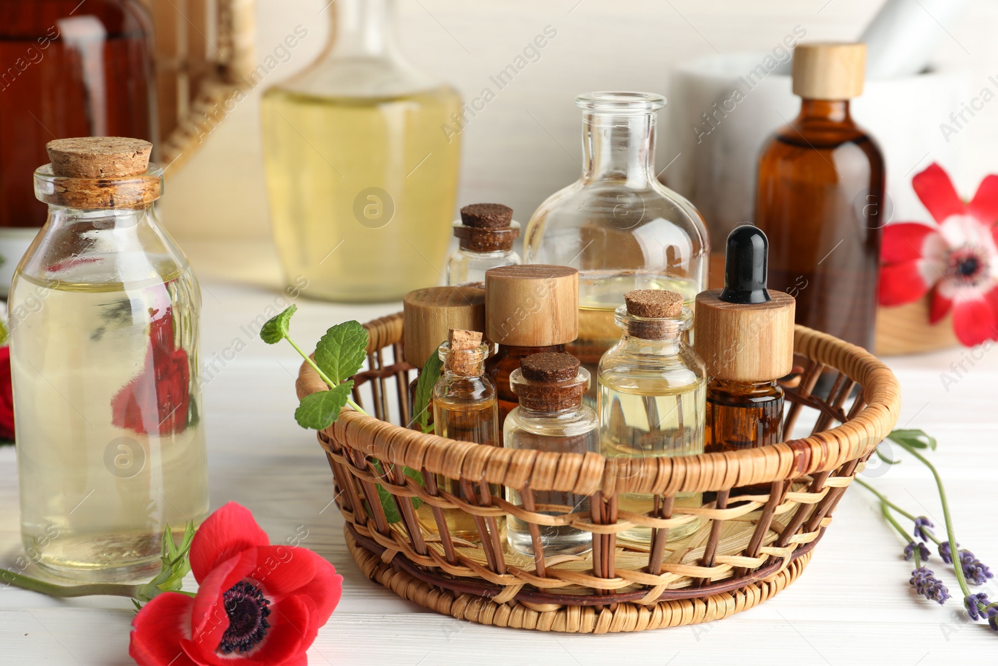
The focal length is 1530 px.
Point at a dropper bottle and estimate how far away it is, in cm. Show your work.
Pixel: (746, 349)
Edge pixels: (748, 225), (763, 490)
Size in pixels = √((763 - 748)² + (490 - 225)²) = 265 px
Real size ≈ 9.9 cm
Distance = focal length × real size / size in pixels = 1530 × 9.9 / 265 = 57.2 cm
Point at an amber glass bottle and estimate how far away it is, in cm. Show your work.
Pixel: (824, 196)
Edge pixels: (818, 44), (833, 334)
Size in pixels = √((833 - 818)² + (334 - 44)²) = 290 px
Real size ≈ 14.4 cm
Distance = focal length × real size / size in pixels = 1530 × 14.4 / 290 = 76.0 cm
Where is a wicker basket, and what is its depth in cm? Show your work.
Pixel: (612, 569)
Edge pixels: (347, 519), (841, 494)
Size in pixels = √((841 - 347)² + (519 - 494)²) = 495 px
Real size ≈ 17.4 cm
Distance = focal length × real size / size in pixels = 1530 × 17.4 / 495 = 53.8 cm
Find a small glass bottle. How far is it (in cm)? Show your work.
Pixel: (105, 367)
Edge pixels: (102, 137), (111, 577)
Size in pixels = √((111 - 102)² + (577 - 137)²) = 440 px
Real size ≈ 16.2 cm
Distance = focal length × real size / size in pixels = 1530 × 16.2 / 440 = 56.3 cm
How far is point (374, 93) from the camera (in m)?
0.874
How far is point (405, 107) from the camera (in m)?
0.874
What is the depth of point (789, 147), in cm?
75.5
